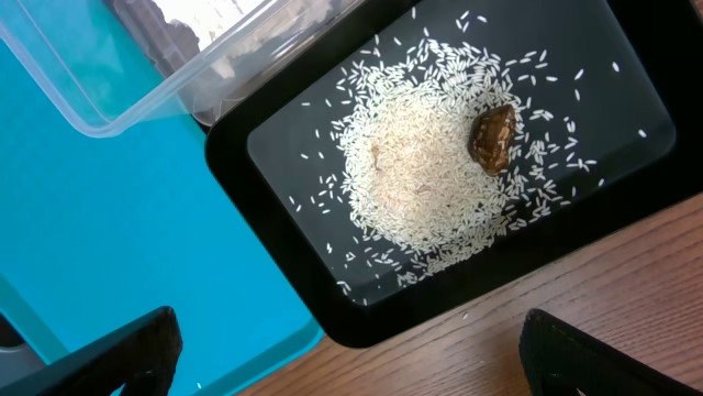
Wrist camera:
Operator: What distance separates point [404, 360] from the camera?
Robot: 29.7 cm
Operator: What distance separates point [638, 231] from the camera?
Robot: 23.6 cm
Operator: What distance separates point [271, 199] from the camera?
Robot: 27.7 cm
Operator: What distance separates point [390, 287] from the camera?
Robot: 28.1 cm
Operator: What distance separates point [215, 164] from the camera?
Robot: 24.2 cm
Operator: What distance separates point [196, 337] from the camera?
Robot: 32.9 cm
